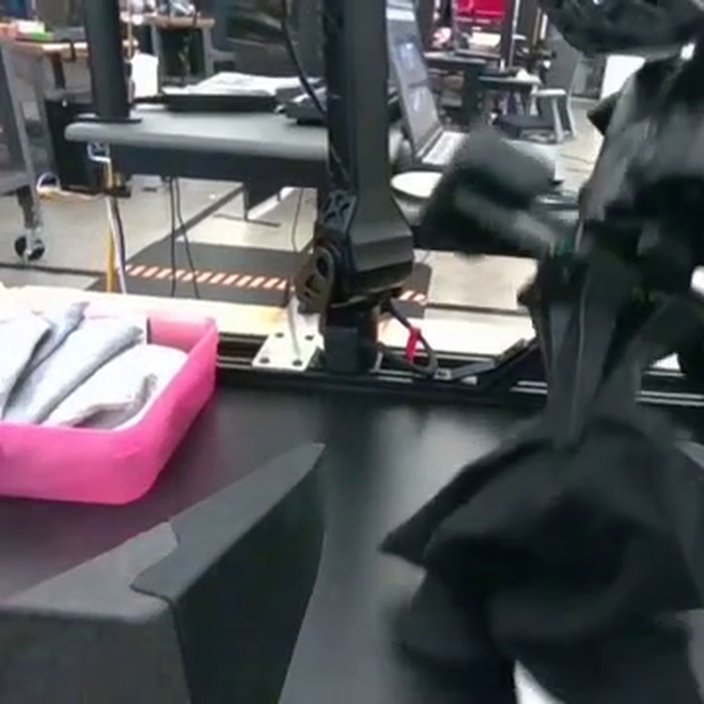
To center on the towel at x=556, y=528, the arm must translate right.
Along the gripper's pointing direction, the towel at x=556, y=528 lies ahead of the fingertips by 5.2 inches.
Judging by the wrist camera, the tool tip reaches alignment with the towel at x=556, y=528 by moving down.
